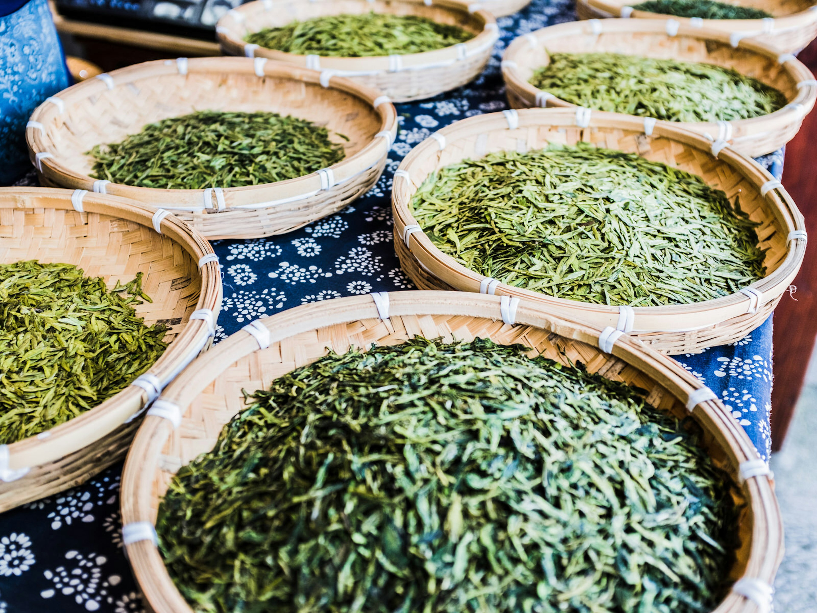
**So how long's the pile of dried tea leaves near (591, 227) in cm?**
30.0 cm

